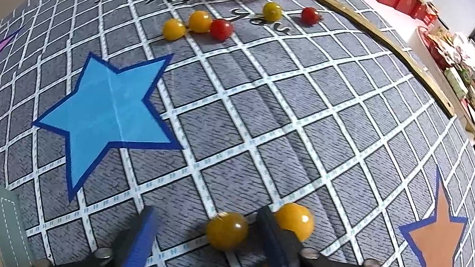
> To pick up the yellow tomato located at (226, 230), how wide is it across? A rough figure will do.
about 22 millimeters
